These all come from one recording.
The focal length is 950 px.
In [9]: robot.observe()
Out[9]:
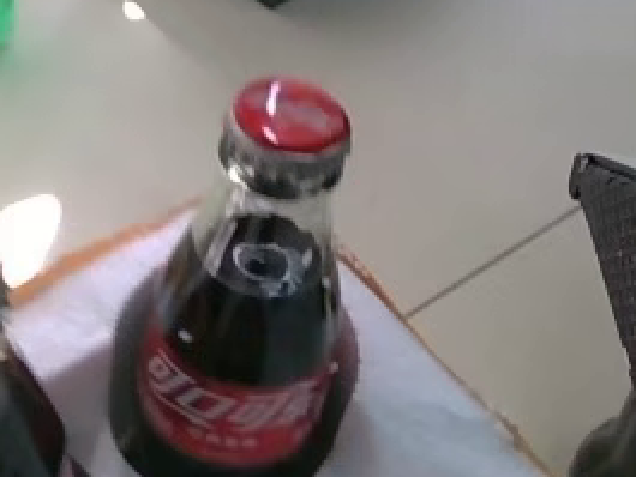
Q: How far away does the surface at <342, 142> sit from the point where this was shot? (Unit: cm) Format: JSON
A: {"answer_cm": 21.2}
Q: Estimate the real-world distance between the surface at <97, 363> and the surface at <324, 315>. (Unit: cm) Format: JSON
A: {"answer_cm": 7.1}
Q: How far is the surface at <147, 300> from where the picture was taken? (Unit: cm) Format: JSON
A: {"answer_cm": 26.5}
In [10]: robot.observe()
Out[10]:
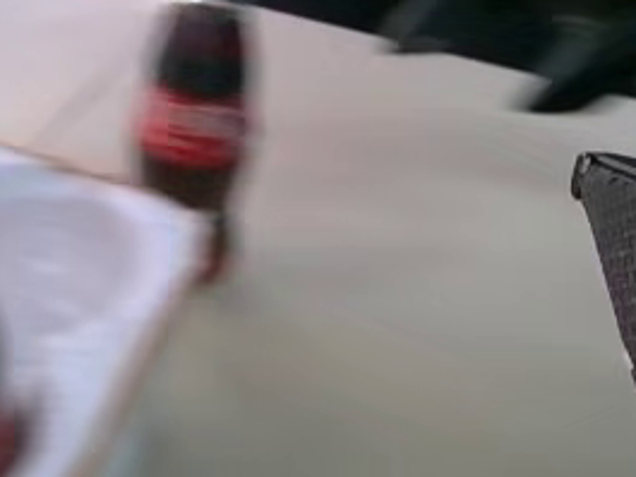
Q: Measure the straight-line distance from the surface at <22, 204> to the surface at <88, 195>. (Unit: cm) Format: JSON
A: {"answer_cm": 2.4}
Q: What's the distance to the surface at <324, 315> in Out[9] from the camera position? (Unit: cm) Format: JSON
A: {"answer_cm": 25.1}
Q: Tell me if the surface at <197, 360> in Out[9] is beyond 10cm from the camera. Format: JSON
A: {"answer": true}
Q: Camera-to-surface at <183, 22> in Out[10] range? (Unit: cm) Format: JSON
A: {"answer_cm": 39.1}
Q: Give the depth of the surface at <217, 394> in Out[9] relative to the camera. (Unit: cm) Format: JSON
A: {"answer_cm": 25.1}
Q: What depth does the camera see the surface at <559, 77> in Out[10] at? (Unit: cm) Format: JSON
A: {"answer_cm": 33.8}
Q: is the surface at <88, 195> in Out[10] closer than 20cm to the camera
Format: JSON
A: {"answer": false}
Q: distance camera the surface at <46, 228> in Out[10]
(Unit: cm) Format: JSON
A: {"answer_cm": 33.4}
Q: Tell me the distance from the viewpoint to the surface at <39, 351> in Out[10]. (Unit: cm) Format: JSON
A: {"answer_cm": 27.9}
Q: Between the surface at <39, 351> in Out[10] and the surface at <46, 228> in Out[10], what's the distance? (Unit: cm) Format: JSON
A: {"answer_cm": 6.7}
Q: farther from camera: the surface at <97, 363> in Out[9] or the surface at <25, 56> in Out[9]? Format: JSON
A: {"answer": "surface at <25, 56> in Out[9]"}
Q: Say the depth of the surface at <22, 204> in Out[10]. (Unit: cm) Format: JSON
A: {"answer_cm": 34.0}
